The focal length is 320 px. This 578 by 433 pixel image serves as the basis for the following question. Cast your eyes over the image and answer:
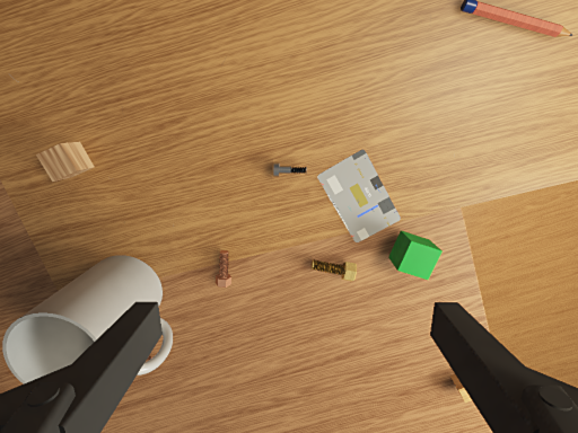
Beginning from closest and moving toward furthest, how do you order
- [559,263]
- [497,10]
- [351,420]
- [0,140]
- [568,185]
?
1. [497,10]
2. [0,140]
3. [351,420]
4. [568,185]
5. [559,263]

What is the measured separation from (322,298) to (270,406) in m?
0.171

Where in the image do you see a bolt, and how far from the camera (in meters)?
(287, 169), 0.313 meters

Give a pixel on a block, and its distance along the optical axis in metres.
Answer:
(64, 160), 0.300 metres

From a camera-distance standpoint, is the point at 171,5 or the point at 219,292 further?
the point at 219,292

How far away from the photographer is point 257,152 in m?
0.321

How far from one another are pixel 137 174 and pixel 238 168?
0.349 ft

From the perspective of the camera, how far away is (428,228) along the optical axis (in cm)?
34.0

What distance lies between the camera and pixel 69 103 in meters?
0.311

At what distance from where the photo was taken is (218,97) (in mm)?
307

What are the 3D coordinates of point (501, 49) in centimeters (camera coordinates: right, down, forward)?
(19.4, -15.3, 29.0)

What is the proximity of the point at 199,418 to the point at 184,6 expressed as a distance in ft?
1.568

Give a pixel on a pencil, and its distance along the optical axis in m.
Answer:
(514, 18), 0.274 m

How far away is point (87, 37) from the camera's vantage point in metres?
0.295

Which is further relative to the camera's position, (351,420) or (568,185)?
(568,185)

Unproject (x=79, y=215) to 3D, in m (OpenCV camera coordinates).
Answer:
(-0.227, -0.001, 0.344)

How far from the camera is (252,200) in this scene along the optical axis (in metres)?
0.335

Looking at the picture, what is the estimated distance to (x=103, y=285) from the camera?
0.296 meters

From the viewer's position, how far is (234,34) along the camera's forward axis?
0.291 metres

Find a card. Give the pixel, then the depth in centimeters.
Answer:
(359, 196), 33.0 centimeters

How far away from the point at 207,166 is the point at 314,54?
5.87 inches

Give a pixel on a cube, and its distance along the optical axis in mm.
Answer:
(414, 255), 313 mm

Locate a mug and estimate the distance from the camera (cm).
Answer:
[87, 310], 26.4 cm
